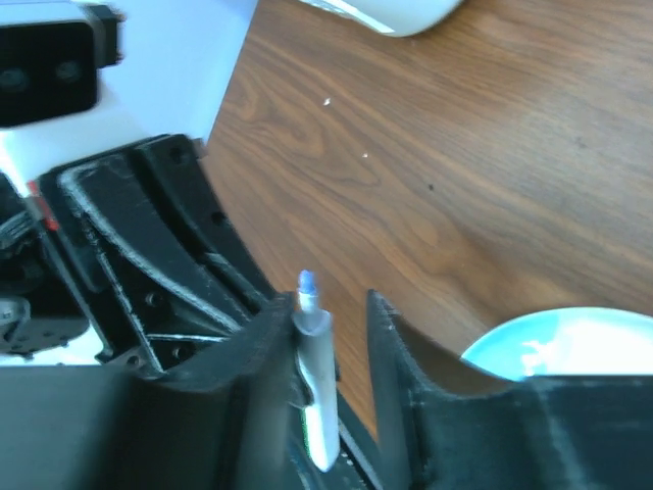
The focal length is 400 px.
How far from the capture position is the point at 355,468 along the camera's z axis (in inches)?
14.27

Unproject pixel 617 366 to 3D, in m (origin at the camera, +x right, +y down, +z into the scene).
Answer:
(0.158, 0.064, 0.221)

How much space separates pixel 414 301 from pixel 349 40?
27.0cm

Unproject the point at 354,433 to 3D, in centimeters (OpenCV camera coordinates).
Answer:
(1.8, 16.7, 36.6)

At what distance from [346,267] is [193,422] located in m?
0.333

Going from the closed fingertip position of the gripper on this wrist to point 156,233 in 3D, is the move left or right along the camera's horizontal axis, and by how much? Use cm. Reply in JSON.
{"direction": "left", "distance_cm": 6.8}

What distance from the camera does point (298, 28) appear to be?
46.7 centimetres

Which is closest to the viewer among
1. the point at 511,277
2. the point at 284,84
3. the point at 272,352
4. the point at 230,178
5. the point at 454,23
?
the point at 272,352

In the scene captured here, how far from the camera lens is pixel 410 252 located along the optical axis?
0.335 m

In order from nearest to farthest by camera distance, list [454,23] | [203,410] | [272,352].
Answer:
[203,410] → [272,352] → [454,23]

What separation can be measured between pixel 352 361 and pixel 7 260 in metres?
0.269

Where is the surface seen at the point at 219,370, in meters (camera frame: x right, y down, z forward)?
(-0.022, 0.023, 0.078)

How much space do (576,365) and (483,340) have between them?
0.056 meters

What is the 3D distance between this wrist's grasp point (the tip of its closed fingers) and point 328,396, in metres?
0.039

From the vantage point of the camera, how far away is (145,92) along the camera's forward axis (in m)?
0.558

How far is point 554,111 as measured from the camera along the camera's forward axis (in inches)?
10.28

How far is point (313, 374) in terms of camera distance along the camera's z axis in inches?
5.72

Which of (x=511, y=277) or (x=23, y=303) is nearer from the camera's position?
(x=23, y=303)

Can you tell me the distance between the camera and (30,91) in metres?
0.143

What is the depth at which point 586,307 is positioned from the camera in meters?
0.231

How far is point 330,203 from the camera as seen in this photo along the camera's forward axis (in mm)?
408

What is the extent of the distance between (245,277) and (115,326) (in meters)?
0.066

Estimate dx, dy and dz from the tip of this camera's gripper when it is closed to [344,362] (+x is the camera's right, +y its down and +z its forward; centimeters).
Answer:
(1.1, 8.8, 23.1)

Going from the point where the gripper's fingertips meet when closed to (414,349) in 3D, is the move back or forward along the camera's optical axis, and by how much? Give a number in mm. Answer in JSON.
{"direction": "back", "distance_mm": 58}

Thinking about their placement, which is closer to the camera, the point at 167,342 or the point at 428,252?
the point at 167,342

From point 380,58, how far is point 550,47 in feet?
0.507

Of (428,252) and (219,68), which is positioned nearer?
(428,252)
